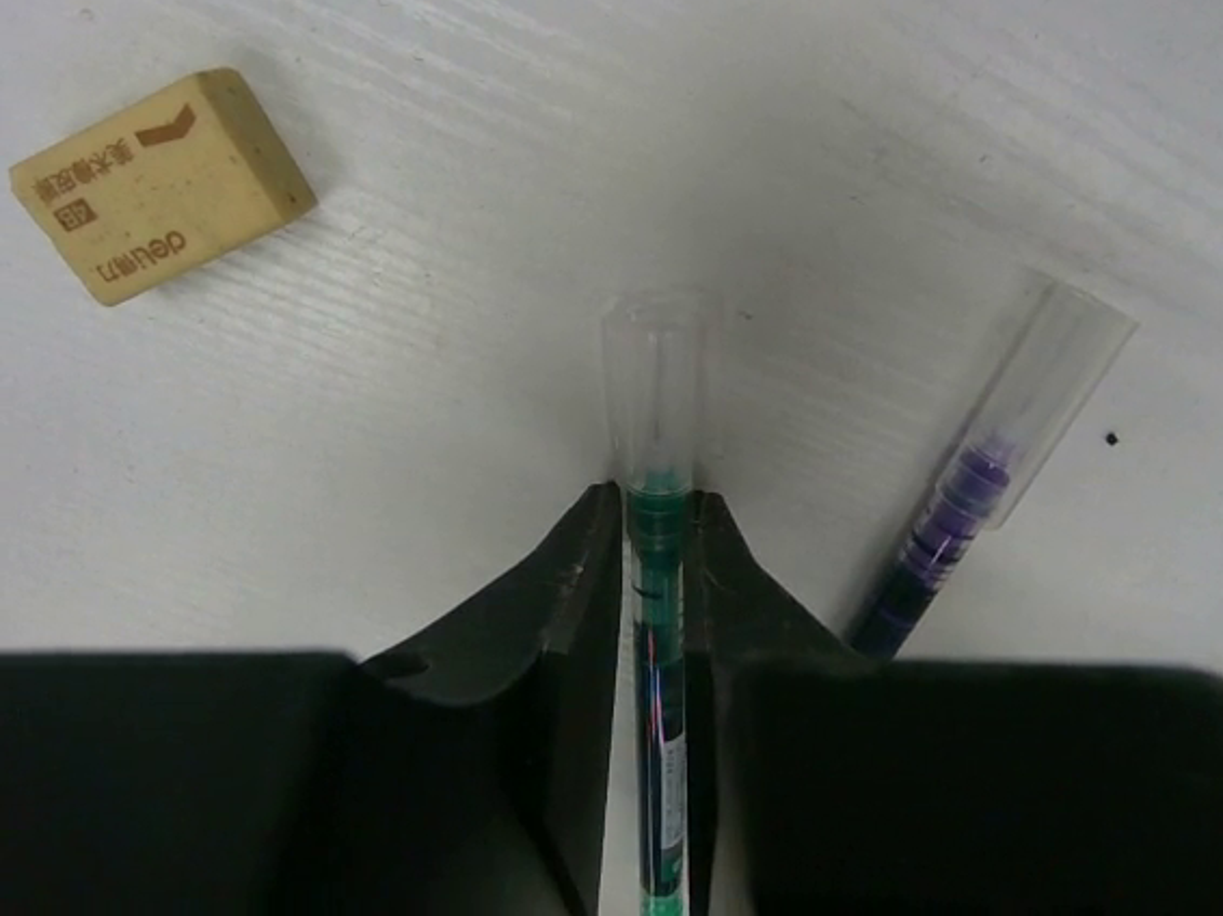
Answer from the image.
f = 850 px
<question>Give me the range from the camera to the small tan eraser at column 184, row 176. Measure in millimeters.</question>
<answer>Around 112 millimeters.</answer>
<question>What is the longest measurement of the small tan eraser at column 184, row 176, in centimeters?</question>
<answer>Estimated 3.4 centimeters.</answer>
